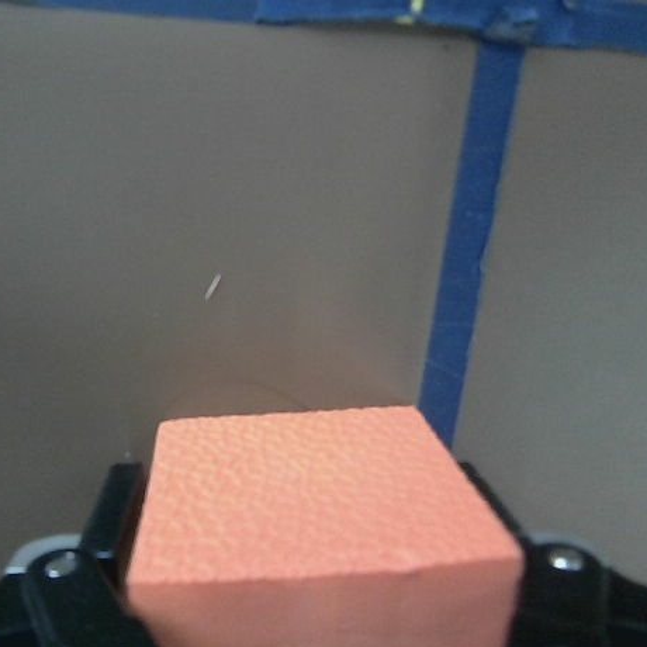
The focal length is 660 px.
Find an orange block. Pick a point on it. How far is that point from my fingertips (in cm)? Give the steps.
Where the fingertips would meet: at (290, 495), depth ≈ 15.9 cm
Orange block: at (311, 542), depth ≈ 10.6 cm
Forward = object depth − fingertip depth = 10.6 − 15.9 = -5.3 cm
Right of the fingertips ≈ -0.1 cm
Down from the fingertips ≈ -0.5 cm
Straight-line distance = √(forward² + right² + down²) = √((-5.3)² + (-0.1)² + (-0.5)²) = 5.3 cm
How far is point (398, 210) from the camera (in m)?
0.142
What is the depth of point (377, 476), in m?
0.124
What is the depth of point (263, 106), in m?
0.135
